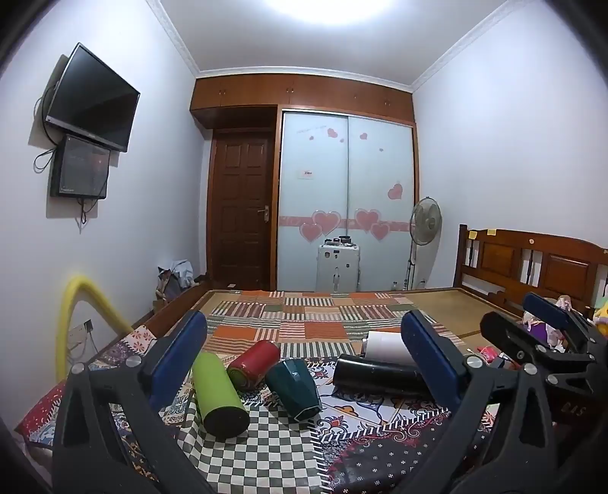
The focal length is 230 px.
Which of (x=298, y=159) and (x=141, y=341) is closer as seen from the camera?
(x=141, y=341)

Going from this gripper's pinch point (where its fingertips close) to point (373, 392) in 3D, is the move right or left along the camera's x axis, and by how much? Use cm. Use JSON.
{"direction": "right", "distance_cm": 11.6}

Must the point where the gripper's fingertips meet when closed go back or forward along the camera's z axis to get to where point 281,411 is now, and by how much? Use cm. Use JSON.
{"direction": "forward", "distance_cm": 16.6}

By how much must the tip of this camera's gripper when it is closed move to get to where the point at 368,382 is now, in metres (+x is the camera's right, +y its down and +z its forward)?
(0.103, 0.185, 0.190)

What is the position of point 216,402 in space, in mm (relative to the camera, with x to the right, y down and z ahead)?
(-112, 200, 233)

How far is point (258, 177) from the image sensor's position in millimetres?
2783

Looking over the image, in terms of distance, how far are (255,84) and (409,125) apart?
1753 mm

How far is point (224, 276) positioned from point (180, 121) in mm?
1956

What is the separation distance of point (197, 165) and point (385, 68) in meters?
2.456

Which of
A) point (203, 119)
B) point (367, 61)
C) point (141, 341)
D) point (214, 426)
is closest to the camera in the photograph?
point (214, 426)

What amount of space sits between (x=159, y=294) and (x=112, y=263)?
63.8 centimetres

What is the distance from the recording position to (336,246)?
6.455 feet

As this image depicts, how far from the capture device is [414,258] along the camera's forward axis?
6.852 feet

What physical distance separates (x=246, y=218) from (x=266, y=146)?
0.947m

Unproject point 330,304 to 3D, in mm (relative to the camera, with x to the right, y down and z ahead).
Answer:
(149, 337, 1312)

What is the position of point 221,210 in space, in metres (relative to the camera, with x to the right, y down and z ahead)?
(-1.044, -0.443, 2.806)

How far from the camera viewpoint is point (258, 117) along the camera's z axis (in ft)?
7.734

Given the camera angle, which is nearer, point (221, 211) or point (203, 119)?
point (203, 119)

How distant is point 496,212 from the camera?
1.189m

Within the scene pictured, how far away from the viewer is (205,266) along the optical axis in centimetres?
286.1

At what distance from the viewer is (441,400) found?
0.063m

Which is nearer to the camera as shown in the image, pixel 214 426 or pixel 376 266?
pixel 214 426

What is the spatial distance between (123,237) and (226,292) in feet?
2.702

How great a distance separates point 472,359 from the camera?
62mm

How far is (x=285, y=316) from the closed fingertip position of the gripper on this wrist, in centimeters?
104.6

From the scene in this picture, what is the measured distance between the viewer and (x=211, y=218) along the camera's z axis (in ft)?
9.202

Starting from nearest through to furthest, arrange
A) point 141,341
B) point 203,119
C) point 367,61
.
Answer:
point 141,341
point 367,61
point 203,119
